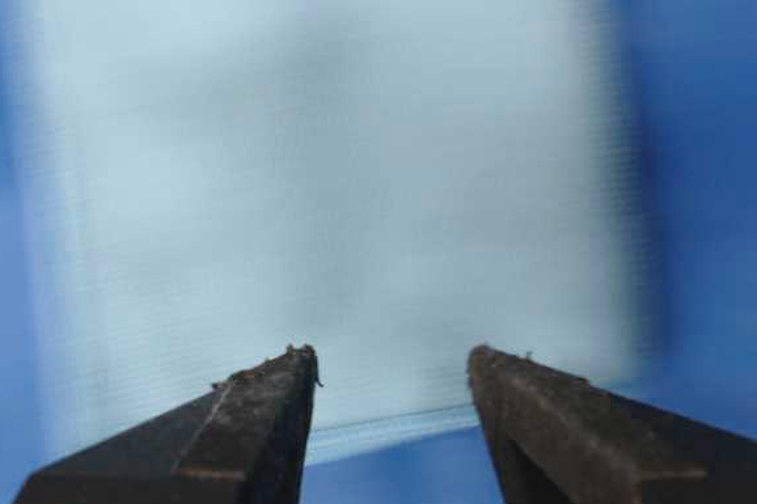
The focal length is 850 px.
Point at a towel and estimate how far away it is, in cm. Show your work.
Pixel: (339, 197)
Endpoints: (32, 231), (622, 231)
Size in pixels = 622 - 32 = 590 px
True size ≈ 14.4 cm
Distance from the camera = focal length × true size / size in pixels = 850 × 14.4 / 590 = 20.7 cm
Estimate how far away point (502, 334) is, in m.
0.19
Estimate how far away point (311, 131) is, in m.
0.20
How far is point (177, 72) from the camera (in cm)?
20.4
